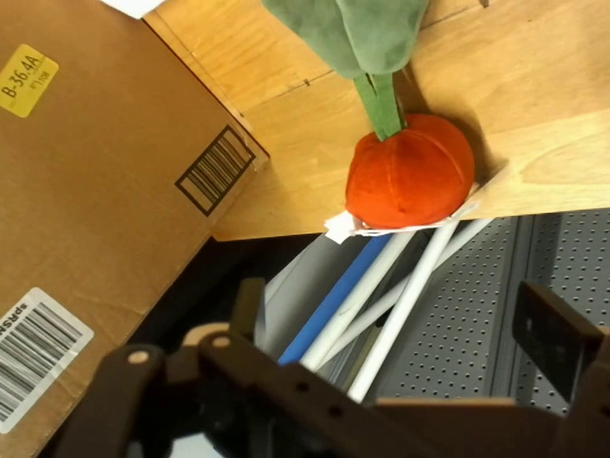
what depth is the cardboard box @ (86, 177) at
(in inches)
13.1 in

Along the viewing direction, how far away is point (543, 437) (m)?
0.086 m

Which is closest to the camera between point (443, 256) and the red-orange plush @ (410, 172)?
the red-orange plush @ (410, 172)

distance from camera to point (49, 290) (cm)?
31.0 cm

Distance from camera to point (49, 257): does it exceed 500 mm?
no

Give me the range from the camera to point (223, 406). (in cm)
11.5 cm

